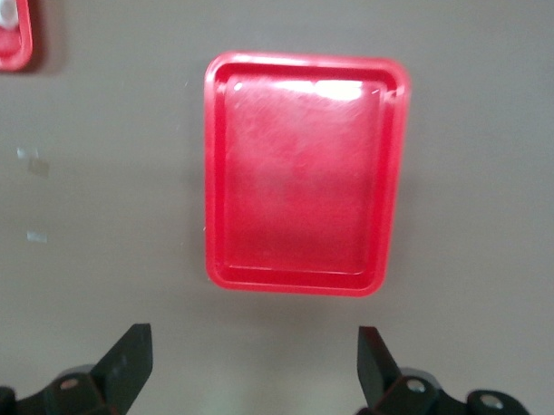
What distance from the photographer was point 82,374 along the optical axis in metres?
0.111

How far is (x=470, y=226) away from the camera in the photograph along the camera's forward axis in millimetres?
518

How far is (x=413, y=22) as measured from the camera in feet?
1.485

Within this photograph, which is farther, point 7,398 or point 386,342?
point 386,342

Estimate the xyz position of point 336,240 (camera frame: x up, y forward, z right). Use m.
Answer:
(-0.050, 0.531, 0.091)

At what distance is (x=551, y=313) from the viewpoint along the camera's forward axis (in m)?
0.546

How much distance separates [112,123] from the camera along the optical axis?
50.5cm

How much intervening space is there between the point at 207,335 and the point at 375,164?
387 mm

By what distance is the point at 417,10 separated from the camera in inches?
17.68

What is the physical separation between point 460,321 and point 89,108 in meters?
0.653

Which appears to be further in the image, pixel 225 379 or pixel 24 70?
pixel 225 379

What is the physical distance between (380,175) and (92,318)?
51.9 cm

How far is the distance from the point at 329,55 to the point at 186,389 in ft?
1.938

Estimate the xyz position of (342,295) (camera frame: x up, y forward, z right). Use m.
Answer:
(-0.131, 0.517, 0.097)

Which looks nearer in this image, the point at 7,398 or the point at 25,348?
the point at 7,398

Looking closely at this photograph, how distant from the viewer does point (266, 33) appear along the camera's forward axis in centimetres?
46.5

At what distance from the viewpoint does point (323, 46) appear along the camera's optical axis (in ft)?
1.527
